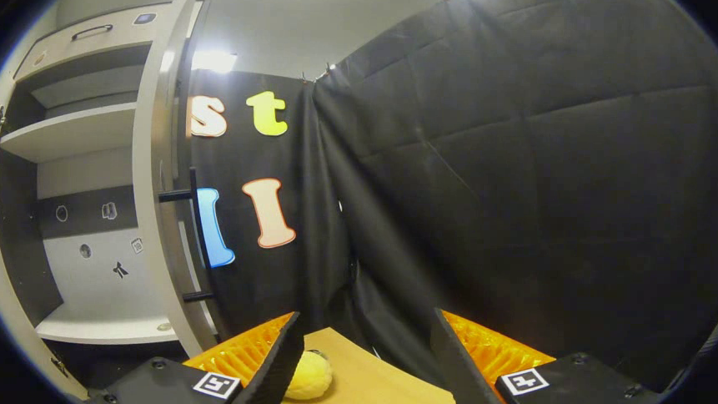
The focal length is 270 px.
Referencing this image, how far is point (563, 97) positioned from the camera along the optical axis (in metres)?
0.422

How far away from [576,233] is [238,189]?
104.9 centimetres

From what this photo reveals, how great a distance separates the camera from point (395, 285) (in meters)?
0.903

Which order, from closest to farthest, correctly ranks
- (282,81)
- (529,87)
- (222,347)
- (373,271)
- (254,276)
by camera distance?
(222,347)
(529,87)
(254,276)
(373,271)
(282,81)

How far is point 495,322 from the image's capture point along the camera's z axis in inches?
24.09

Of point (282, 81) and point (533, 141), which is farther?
point (282, 81)

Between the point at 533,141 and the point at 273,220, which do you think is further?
the point at 273,220

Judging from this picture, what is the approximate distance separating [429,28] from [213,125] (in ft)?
2.875

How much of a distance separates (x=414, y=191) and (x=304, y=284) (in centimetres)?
59.0

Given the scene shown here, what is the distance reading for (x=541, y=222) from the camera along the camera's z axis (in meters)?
0.512

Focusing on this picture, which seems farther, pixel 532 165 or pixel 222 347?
pixel 532 165

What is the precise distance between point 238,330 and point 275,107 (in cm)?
106.7

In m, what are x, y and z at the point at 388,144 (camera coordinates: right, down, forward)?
(0.097, -0.216, 0.861)

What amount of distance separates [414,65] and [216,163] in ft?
2.586

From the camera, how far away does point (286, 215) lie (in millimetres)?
1017

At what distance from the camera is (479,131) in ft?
2.004

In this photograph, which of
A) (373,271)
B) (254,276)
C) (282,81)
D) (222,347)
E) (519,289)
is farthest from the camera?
(282,81)

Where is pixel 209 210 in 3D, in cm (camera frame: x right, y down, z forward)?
(-48.1, 3.1, 75.9)

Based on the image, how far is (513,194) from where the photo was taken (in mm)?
563

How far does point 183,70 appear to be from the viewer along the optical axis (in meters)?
0.312

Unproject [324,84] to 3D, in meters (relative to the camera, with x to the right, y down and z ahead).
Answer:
(-0.167, -0.639, 1.157)

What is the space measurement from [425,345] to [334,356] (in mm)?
354

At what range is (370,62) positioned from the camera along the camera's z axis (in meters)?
0.896
